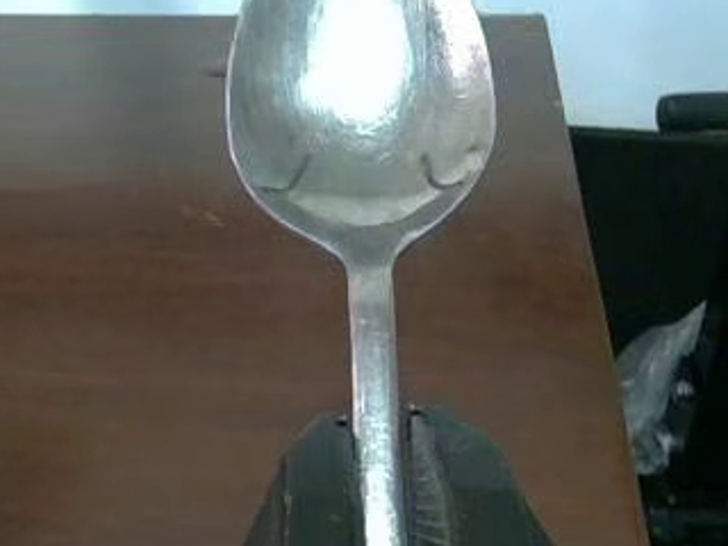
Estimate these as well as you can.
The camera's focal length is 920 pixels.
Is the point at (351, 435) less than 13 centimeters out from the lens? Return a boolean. True
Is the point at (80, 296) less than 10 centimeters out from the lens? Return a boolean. False
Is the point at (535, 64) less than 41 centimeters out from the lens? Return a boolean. False
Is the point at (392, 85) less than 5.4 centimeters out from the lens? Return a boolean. False
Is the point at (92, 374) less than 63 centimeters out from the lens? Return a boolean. True
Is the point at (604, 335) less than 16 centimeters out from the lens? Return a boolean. False
